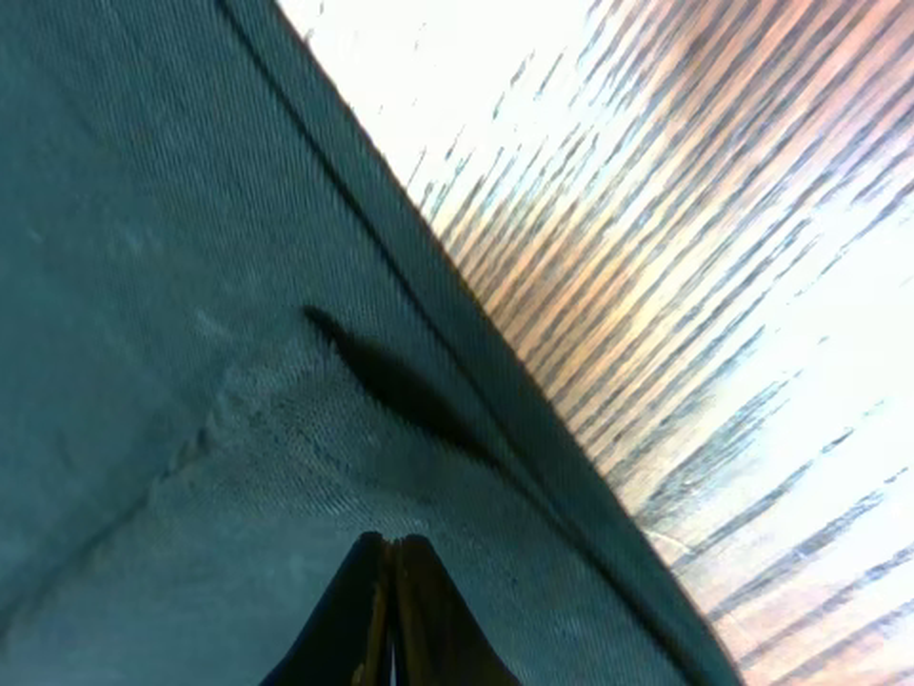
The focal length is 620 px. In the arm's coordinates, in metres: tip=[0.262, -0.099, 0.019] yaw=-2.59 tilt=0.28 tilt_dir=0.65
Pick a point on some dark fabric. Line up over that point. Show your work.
Dark fabric: at (73, 286)
Spot straight below the gripper: (428, 466)
Offset right in the image ≈ -0.076 m
Offset up in the image ≈ 0.027 m
Image right, in the arm's axes = (cos(yaw), sin(yaw)) = (cos(-2.59), sin(-2.59)) = (-0.852, -0.524)
Image up, in the arm's axes = (-sin(yaw), cos(yaw)) = (0.524, -0.852)
Move = offset right * image right + offset up * image up = -0.076 * (-0.852, -0.524) + 0.027 * (0.524, -0.852) = (0.079, 0.017) m
New position = tip + move = (0.262, -0.099) + (0.079, 0.017) = (0.341, -0.082) m
Distance to move = sqrt(0.079^2 + 0.017^2) = 0.081 m
Already lined up (within 0.02 m)? 0.081 >= 0.02, so no
